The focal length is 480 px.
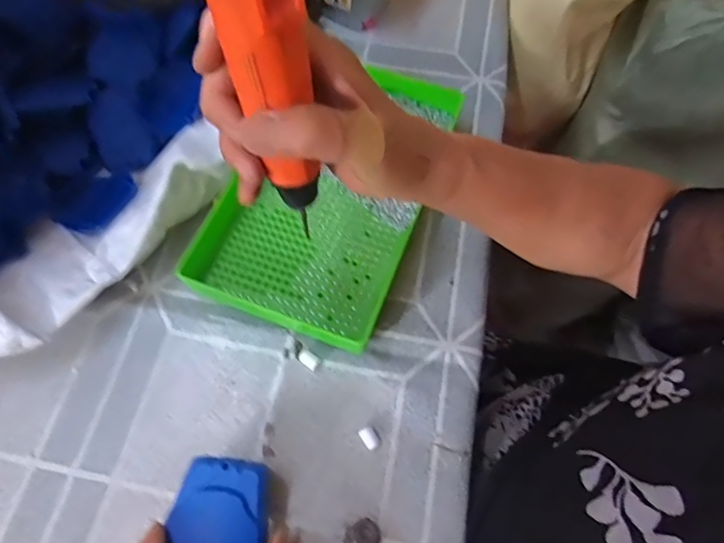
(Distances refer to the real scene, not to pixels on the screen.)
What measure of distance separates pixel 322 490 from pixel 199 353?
5.16 inches

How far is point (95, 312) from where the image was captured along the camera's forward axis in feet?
1.188

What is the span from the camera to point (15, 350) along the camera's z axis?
12.57 inches

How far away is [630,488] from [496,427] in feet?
0.491

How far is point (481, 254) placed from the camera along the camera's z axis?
0.390 meters

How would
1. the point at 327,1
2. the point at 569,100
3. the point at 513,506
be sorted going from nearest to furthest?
the point at 513,506 → the point at 327,1 → the point at 569,100

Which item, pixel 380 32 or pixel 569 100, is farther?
pixel 569 100

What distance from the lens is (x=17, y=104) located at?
14.83 inches

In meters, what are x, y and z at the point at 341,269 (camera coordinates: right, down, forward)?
(-0.016, -0.001, 0.375)

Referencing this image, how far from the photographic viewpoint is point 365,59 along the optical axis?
1.571 feet

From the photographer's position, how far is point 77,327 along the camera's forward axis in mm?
357

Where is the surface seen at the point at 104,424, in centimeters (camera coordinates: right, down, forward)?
(-17.8, 10.5, 33.4)

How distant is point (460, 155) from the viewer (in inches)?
10.13

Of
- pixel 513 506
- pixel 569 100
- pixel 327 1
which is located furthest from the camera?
pixel 569 100

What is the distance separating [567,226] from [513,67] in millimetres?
286

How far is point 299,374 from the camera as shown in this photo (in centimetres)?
35.1

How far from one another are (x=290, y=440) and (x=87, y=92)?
12.52 inches

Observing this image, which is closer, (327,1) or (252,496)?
(252,496)

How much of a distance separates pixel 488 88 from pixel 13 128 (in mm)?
408

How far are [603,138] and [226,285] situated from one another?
42.5 centimetres

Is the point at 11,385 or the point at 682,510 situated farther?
the point at 11,385

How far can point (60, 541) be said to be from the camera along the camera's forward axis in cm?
30.4

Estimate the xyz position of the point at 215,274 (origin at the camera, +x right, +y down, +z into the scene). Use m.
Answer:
(-0.113, 0.002, 0.372)
